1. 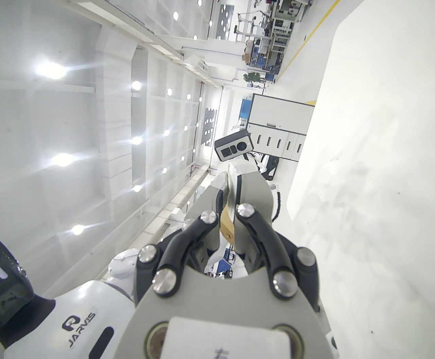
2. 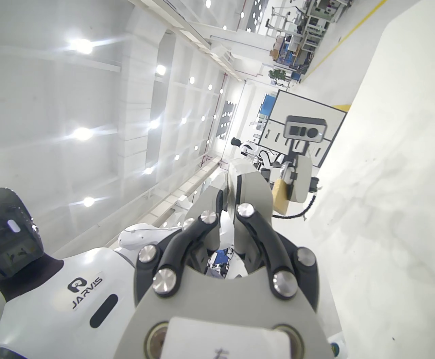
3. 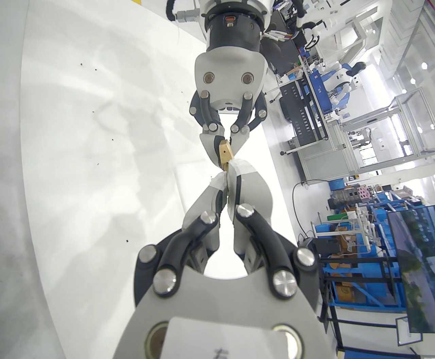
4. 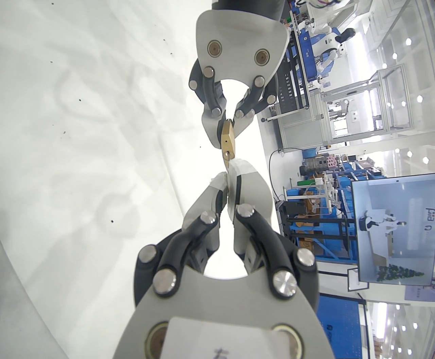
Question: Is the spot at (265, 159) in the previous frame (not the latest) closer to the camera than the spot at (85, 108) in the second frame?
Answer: Yes

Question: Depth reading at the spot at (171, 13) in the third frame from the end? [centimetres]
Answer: 303 cm

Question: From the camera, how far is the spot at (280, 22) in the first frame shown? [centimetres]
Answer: 496 cm

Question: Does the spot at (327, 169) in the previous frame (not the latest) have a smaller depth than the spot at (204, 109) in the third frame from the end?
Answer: Yes

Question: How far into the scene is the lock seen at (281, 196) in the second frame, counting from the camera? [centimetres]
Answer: 27 cm

